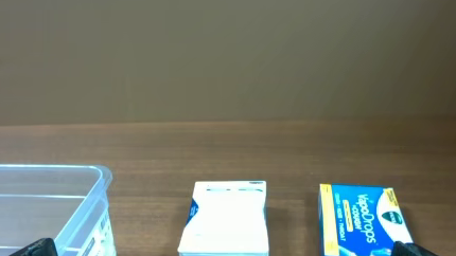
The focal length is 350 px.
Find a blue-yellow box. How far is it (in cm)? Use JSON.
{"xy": [362, 223], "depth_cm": 33.2}
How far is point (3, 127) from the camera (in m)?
0.64
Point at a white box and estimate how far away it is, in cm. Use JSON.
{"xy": [223, 249], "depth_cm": 29.8}
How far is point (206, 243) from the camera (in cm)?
30.4
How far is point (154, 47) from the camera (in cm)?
57.8
